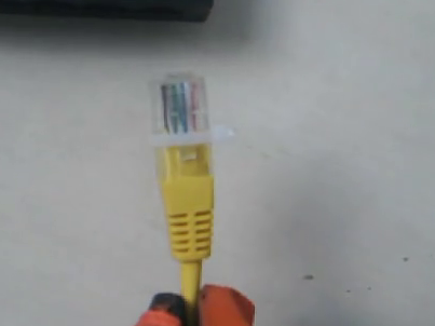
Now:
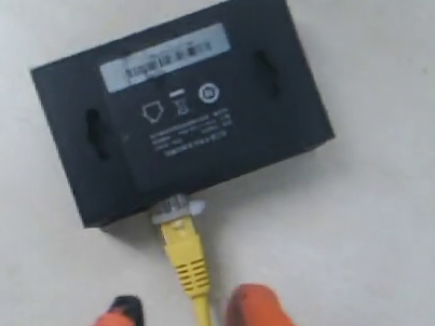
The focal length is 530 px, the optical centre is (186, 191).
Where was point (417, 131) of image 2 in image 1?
out of view
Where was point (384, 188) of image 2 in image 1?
[328, 2]
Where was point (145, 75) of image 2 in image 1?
out of view
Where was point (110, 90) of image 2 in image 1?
out of view
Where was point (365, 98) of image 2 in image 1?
out of view
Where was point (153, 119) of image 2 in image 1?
out of view
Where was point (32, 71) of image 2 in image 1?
out of view
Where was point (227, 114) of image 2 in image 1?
out of view
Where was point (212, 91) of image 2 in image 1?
out of view
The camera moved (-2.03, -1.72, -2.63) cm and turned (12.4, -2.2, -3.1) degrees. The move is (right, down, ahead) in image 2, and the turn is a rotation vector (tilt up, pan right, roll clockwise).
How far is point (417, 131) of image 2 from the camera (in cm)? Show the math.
In image 1: out of view, so can't triangulate
Depth ≈ 19.0 cm
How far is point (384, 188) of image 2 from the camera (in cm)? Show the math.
In image 1: (328, 2)
Lens distortion: small
Without the rotation = (328, 2) rotated by (-12.4, 2.2, 3.1) degrees = (349, 130)
Parallax in y = 130 − 188 = -58 px
Pixels from centre = 130 − 191 = -61 px
Depth = (focal length × move down − pixels from centre × move ahead) / parallax = (530 × (-1.72) − (-61) × (-2.63)) / (-58) = (-911.6 − 160.43) / (-58) = -1072.03 / (-58) = 18.5 cm
